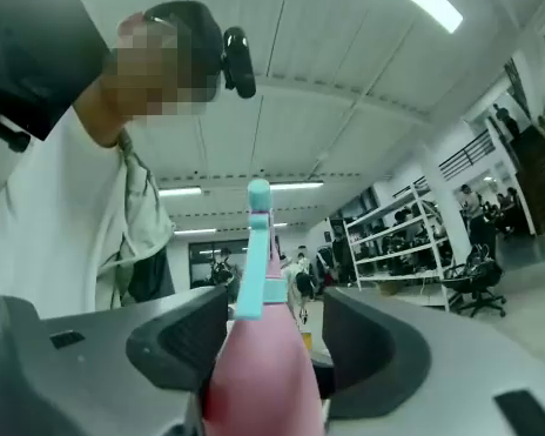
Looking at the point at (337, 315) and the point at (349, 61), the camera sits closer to the point at (337, 315).
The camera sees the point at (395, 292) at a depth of 3.1 m.
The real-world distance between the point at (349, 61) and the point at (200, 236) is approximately 5.1 m.
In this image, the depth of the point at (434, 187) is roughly 2.2 m.
